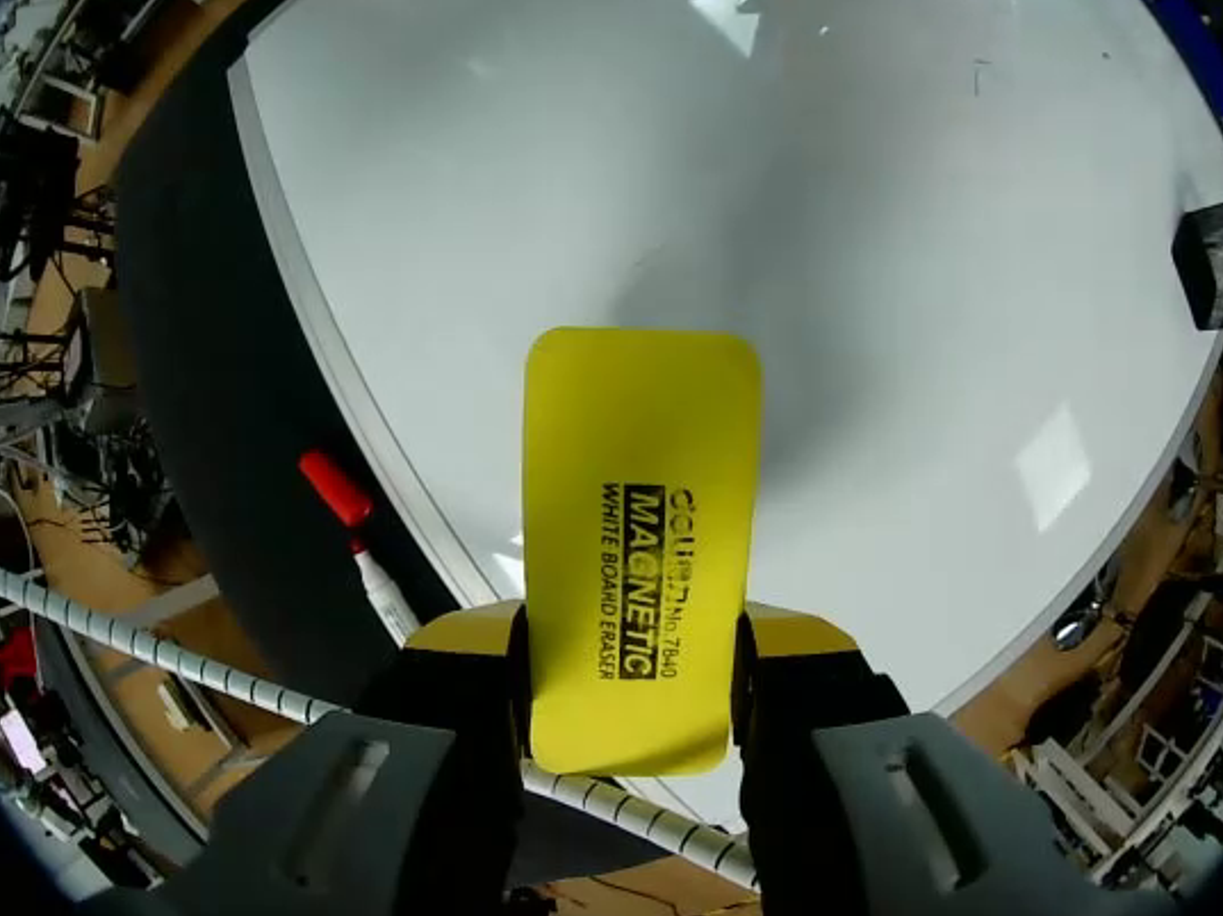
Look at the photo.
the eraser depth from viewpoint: 8.9 centimetres
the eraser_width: 4.5 centimetres
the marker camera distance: 17.9 centimetres
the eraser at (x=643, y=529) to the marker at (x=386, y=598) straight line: 15.5 centimetres
